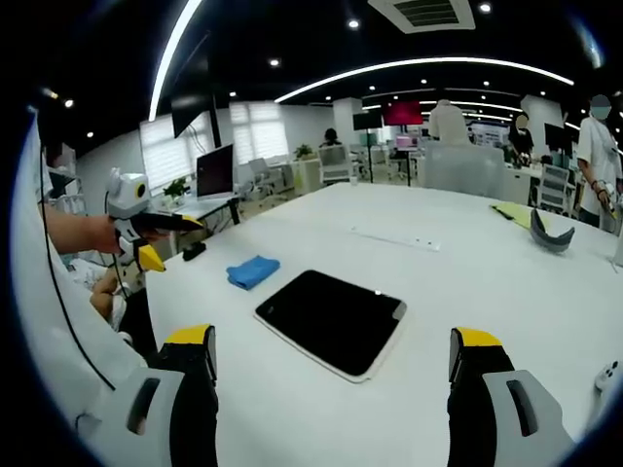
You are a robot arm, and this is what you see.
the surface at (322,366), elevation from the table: 0 mm
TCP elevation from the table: 143 mm
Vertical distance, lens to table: 248 mm
